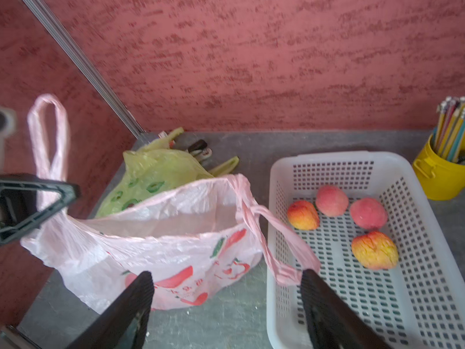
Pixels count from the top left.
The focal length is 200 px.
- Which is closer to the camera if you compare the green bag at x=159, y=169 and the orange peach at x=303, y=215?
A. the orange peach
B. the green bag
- A.
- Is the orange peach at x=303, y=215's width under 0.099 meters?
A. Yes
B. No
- A.
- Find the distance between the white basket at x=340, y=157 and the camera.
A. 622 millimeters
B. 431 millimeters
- B.
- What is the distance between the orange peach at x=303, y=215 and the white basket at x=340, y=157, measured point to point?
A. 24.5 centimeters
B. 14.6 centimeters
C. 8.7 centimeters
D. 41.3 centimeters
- B.
